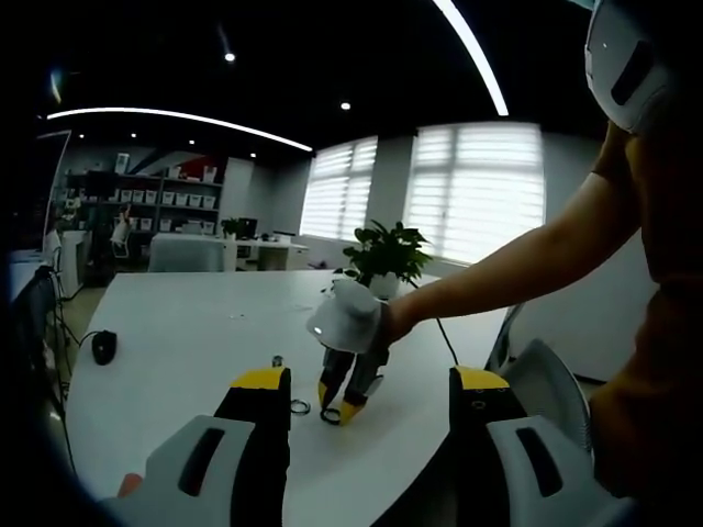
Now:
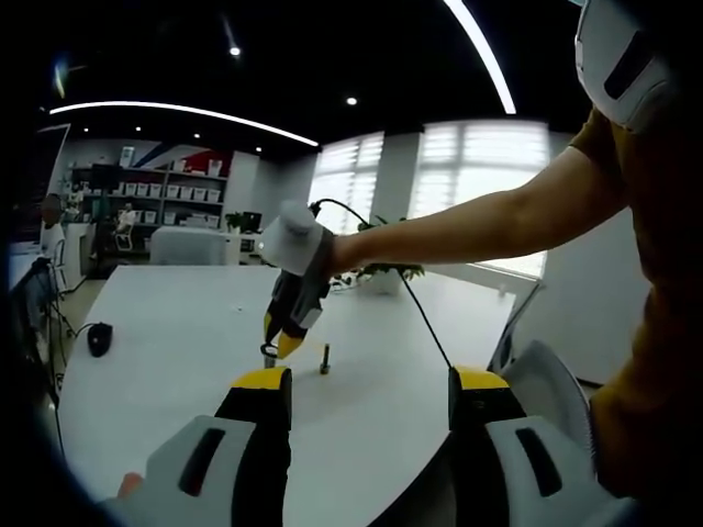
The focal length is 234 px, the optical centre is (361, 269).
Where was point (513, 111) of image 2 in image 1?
[506, 113]
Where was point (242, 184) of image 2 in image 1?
[237, 191]
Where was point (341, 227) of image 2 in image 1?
[336, 232]
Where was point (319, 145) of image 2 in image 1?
[313, 150]
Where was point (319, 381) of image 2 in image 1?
hidden
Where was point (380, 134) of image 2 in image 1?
[374, 138]
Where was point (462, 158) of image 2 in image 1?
[456, 161]
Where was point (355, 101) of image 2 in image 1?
[349, 106]
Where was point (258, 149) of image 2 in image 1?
[253, 155]
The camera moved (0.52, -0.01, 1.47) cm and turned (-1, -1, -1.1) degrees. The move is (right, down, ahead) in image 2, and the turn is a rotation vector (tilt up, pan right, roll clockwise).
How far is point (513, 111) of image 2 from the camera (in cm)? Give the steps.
Match in image 1: (506, 113)
Lens distortion: too large to triangulate
Depth by eye: about 163.4 cm
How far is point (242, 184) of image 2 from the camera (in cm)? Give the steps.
Match in image 1: (237, 191)
Lens distortion: too large to triangulate
Depth by eye: about 476.4 cm
